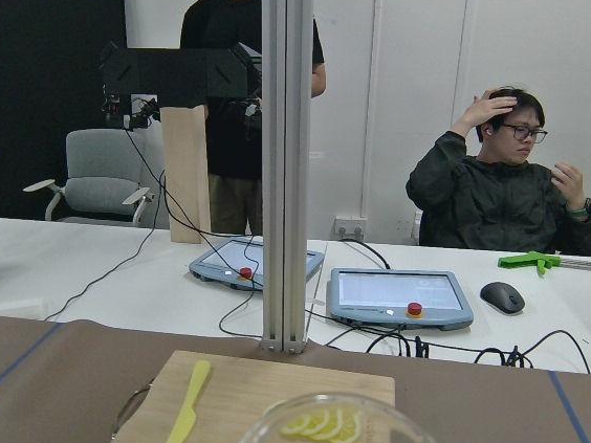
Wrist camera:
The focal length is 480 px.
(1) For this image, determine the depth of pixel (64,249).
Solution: That's 54.4 inches.
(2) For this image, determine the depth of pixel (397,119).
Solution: That's 98.7 inches.
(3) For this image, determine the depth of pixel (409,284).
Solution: That's 44.9 inches.
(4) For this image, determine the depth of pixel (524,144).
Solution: That's 63.2 inches.
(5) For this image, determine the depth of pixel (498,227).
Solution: That's 62.0 inches.
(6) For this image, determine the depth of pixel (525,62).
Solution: That's 92.1 inches.
